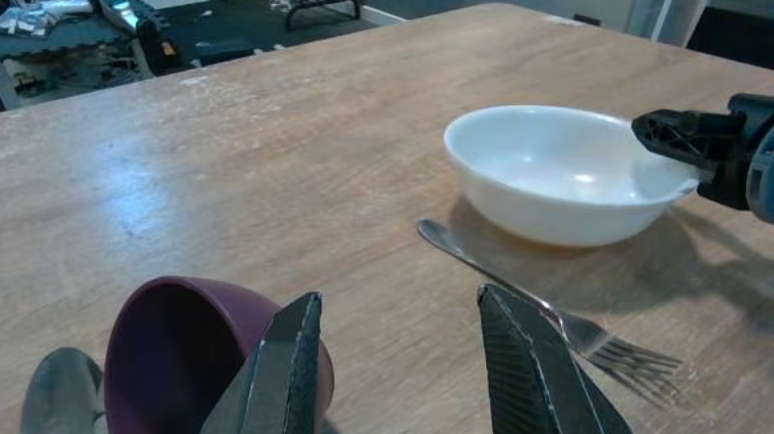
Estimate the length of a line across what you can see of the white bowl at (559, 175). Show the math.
Actual size ≈ 13.3 cm
Edge pixels: (456, 161), (687, 194)
Size in the image = √((687 - 456)² + (194 - 161)²) = 233 px
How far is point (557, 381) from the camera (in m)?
0.079
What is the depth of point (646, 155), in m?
0.370
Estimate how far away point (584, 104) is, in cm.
54.5
